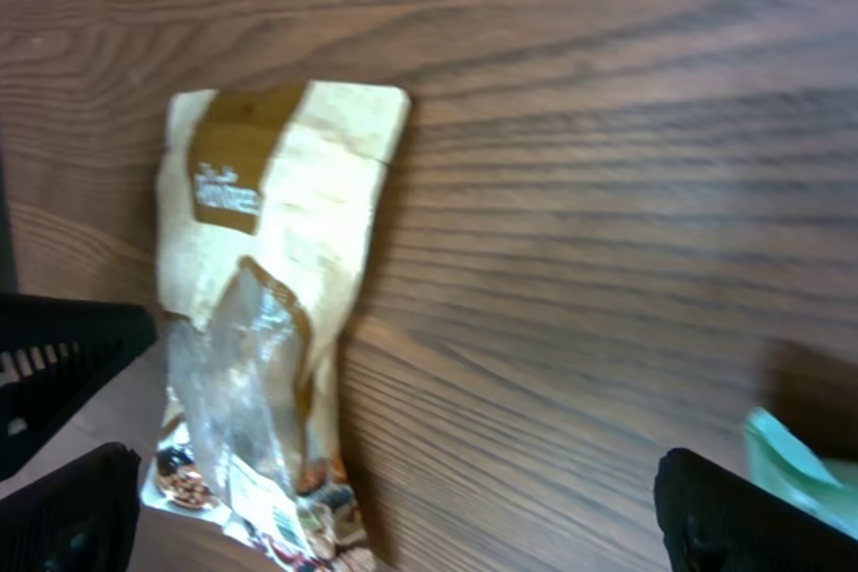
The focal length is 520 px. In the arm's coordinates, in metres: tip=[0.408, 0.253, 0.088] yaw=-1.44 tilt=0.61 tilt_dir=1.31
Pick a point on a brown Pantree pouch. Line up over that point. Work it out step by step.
Brown Pantree pouch: at (278, 153)
Going straight down, the gripper lands at: (564, 339)
Error right in the image ≈ -0.111 m
Error up in the image ≈ 0.061 m
Image right, in the arm's axes = (cos(yaw), sin(yaw)) = (cos(-1.44), sin(-1.44)) = (0.130, -0.991)
Image up, in the arm's axes = (-sin(yaw), cos(yaw)) = (0.991, 0.130)
Move = error right · image right + error up · image up = -0.111 · (0.130, -0.991) + 0.061 · (0.991, 0.130) = (0.046, 0.118) m
Target = tip + move = (0.408, 0.253) + (0.046, 0.118) = (0.454, 0.371) m
Distance to move = √(0.046² + 0.118²) = 0.127 m
Lined up already (within 0.02 m)? 0.127 ≥ 0.02, so no
